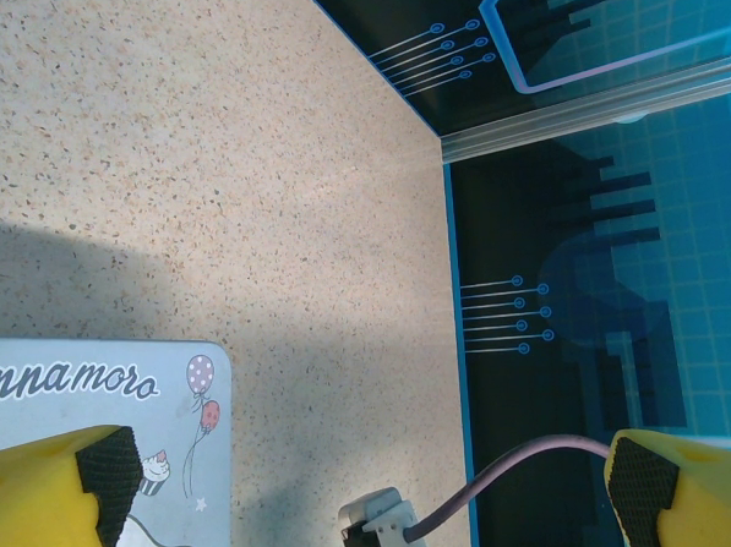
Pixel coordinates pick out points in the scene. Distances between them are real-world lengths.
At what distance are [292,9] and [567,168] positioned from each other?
0.514 metres

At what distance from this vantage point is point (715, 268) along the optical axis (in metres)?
0.654

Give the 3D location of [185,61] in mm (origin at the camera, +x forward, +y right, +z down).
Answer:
(330, -126, -148)

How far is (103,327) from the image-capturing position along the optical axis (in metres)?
0.253

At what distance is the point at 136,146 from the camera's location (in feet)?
0.942

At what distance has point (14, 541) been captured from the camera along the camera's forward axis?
0.063 m

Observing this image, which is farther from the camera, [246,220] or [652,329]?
[652,329]

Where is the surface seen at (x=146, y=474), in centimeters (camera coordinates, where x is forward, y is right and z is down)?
(18.2, -8.5, 7.8)

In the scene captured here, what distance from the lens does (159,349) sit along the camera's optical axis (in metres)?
0.195

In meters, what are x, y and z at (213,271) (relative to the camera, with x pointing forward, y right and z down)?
(0.328, -0.105, -0.002)

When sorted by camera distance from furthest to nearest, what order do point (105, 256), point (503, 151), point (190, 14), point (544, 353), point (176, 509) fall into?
point (503, 151)
point (544, 353)
point (190, 14)
point (105, 256)
point (176, 509)

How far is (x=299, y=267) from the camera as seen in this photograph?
16.34 inches

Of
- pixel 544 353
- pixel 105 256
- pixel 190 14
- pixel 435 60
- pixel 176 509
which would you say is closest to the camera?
pixel 176 509

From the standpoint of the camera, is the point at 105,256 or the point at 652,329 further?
the point at 652,329

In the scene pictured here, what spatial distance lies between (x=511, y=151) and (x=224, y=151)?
601 millimetres

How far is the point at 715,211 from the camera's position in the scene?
26.16 inches

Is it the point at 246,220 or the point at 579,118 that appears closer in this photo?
the point at 246,220

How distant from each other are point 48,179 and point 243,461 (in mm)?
213

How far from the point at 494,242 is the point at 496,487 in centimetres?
39.7

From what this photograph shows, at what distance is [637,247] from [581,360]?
18.7 centimetres

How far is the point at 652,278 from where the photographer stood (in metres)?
0.691

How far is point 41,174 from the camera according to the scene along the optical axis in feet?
0.774

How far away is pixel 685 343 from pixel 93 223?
726 mm
